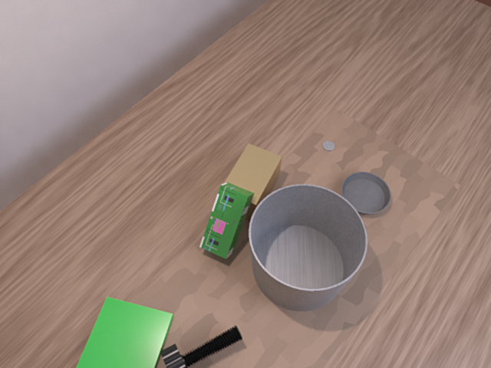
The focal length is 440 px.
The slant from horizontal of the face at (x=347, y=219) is 86 deg.
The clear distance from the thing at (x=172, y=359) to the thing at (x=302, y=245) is 5.9 cm.
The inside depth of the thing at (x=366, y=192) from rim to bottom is 1.1 cm.
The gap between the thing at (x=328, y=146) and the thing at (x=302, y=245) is 14.8 cm.
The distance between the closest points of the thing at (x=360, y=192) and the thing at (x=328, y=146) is 6.2 cm.
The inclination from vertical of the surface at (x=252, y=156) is 90 deg.
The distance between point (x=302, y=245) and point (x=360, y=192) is 13.4 cm.
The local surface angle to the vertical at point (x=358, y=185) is 90 deg.
